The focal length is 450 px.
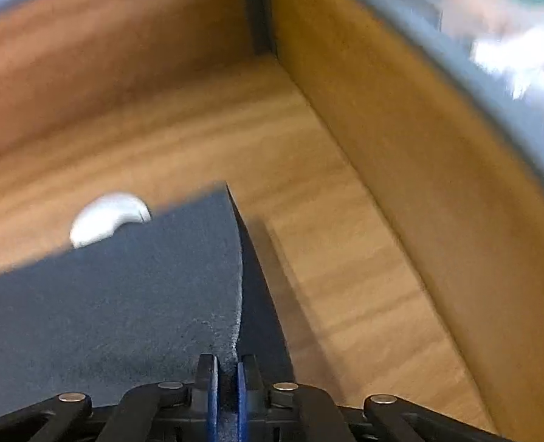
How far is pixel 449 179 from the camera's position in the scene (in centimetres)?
19.8

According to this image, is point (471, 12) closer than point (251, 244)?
Yes

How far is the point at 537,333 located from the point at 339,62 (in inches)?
7.71

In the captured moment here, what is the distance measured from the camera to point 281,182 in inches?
11.96

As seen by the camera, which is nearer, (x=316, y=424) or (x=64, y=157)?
(x=316, y=424)

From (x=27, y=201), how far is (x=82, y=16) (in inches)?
6.60

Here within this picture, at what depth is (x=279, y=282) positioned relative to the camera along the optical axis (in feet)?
0.844

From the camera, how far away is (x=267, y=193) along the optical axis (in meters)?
0.299

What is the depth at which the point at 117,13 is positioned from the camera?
1.137 ft

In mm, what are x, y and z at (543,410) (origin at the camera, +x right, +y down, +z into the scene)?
(124, 80, 160)

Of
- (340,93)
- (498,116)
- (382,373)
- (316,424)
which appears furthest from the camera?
(340,93)

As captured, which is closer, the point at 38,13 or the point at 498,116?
the point at 498,116

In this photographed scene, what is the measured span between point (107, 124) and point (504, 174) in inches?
12.60

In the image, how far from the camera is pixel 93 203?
1.027 feet

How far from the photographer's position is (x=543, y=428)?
162 millimetres

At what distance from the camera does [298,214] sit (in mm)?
286

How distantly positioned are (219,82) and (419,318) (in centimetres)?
26.2

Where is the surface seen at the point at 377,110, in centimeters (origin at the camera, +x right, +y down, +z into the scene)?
(6.1, -6.3, 24.7)

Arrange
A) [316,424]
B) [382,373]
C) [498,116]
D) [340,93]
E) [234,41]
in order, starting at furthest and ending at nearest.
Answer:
[234,41] → [340,93] → [382,373] → [498,116] → [316,424]

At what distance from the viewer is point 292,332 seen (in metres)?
0.237

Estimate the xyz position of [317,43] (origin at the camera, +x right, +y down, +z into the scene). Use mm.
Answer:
(33, -123, 293)

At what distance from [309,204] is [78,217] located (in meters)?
0.167

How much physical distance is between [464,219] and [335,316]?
0.294 feet
